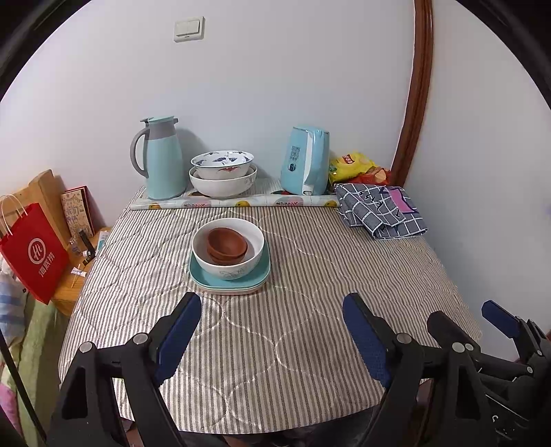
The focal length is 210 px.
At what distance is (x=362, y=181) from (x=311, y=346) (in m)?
0.539

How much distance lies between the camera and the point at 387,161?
742 millimetres

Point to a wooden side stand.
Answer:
(73, 285)

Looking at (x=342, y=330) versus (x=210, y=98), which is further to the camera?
(x=210, y=98)

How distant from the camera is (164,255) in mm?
406

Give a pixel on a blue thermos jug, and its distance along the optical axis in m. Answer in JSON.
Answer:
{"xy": [161, 158], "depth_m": 0.487}

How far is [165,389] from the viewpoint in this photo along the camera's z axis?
8.43 inches

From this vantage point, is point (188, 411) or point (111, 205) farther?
point (111, 205)

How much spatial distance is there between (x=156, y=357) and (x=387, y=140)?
906mm

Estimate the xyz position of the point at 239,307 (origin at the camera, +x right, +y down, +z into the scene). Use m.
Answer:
(-0.054, 0.113, 0.335)

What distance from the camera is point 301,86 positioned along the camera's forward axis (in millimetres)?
535

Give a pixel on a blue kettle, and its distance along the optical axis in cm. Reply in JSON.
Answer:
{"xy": [305, 162], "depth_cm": 54.8}

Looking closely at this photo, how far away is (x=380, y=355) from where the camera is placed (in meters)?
0.069

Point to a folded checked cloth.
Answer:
[379,213]

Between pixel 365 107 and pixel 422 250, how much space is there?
0.519 metres

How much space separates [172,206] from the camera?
52.3cm

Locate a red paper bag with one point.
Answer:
(32, 251)

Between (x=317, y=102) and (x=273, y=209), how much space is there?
396mm

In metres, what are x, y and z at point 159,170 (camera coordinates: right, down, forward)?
(-0.309, -0.190, 0.503)

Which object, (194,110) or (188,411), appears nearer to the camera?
(188,411)

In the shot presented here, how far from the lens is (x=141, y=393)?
0.045 metres

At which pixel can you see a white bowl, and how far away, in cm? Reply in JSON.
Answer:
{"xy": [228, 268], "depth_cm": 30.9}

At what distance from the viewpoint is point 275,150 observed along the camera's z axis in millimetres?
669
